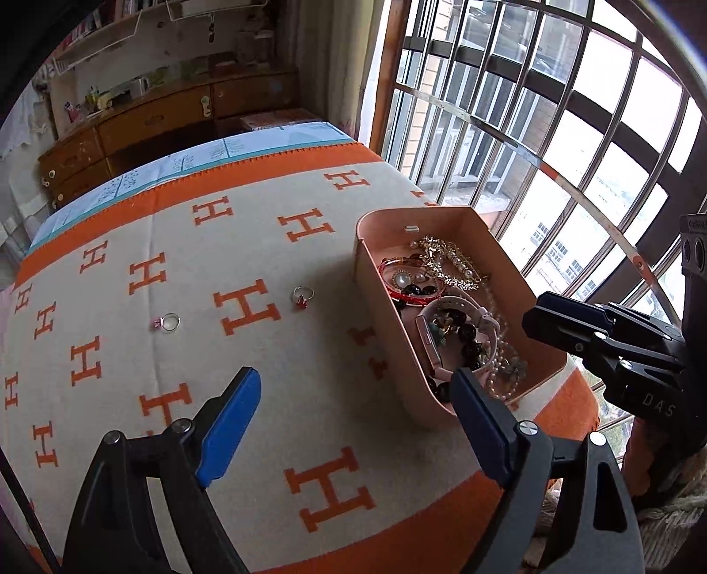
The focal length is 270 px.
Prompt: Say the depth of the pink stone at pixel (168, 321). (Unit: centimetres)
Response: Roughly 18.8 centimetres from the viewpoint.

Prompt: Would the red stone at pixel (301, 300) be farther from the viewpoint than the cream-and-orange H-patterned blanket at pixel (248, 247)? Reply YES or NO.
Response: NO

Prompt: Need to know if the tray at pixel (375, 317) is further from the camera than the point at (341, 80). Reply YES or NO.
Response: NO

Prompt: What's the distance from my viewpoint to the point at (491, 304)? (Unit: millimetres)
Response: The camera is 227 millimetres from the point at (491, 304).

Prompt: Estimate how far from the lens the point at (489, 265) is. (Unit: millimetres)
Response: Roughly 235 millimetres.

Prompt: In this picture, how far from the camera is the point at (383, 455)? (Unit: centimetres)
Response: 15.4 centimetres, roughly.

